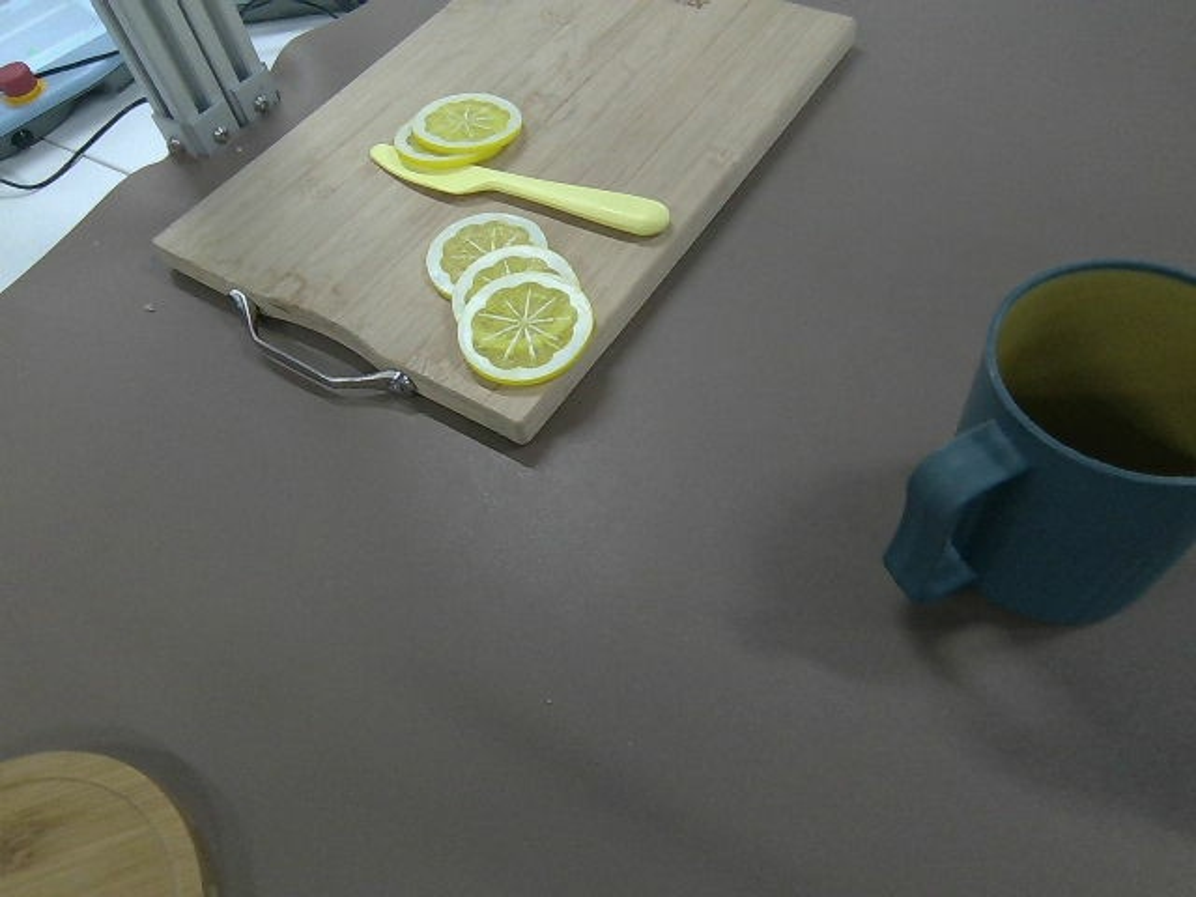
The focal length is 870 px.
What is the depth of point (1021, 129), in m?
0.446
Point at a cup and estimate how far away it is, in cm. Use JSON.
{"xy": [1056, 505], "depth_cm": 24.5}
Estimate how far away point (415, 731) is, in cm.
30.2
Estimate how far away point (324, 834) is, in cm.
28.6
